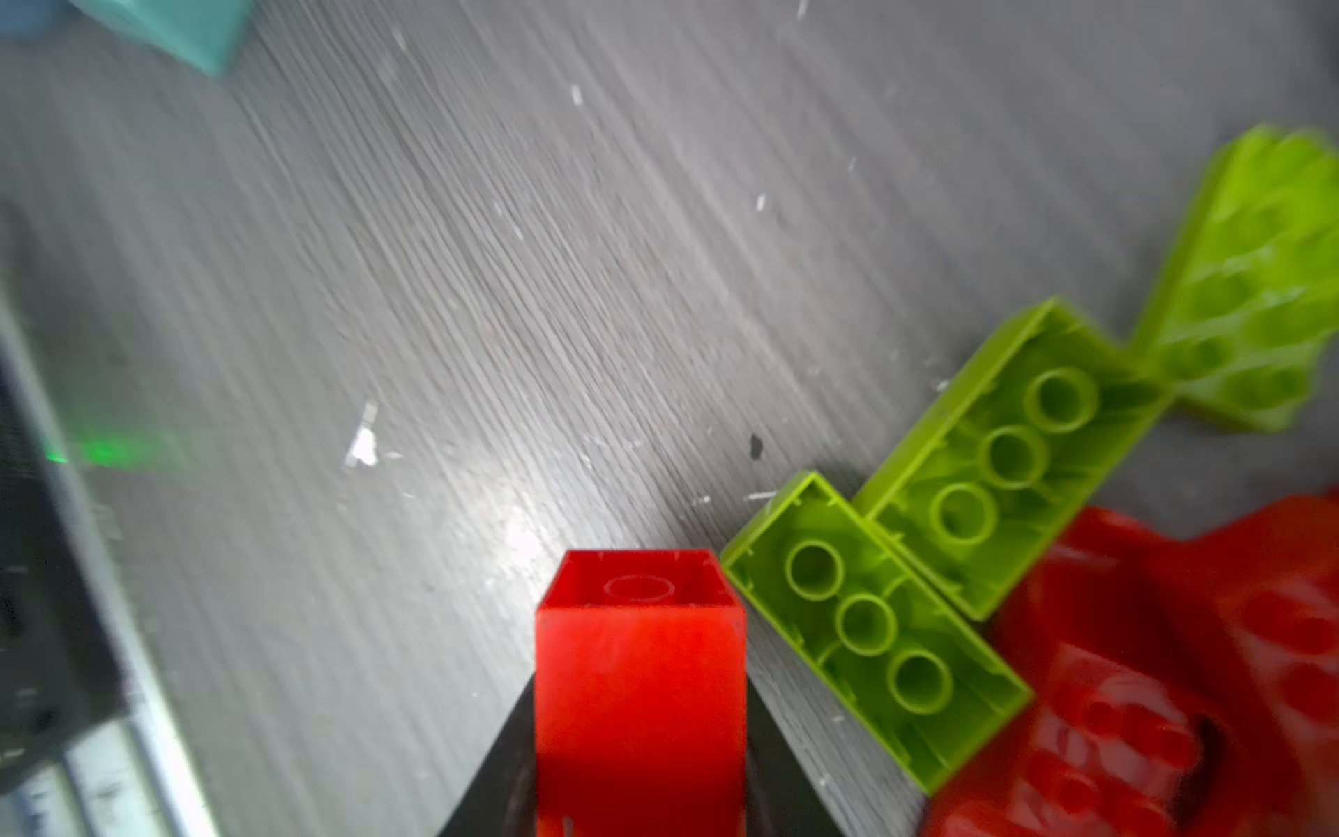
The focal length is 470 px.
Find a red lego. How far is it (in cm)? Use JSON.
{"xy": [1123, 757], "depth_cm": 10.0}
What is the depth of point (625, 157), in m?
0.148
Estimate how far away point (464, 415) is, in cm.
15.1
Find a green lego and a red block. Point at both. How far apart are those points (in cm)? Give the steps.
Green lego: at (881, 637), depth ~ 11.1 cm
Red block: at (639, 620), depth ~ 6.9 cm
Gap in the image plane ~ 6.0 cm
Depth gap = 11.1 - 6.9 = 4.2 cm
Distance = sqrt(gap in the image plane**2 + depth gap**2) = sqrt(6.0**2 + 4.2**2) = 7.3 cm
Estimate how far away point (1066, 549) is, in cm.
11.4
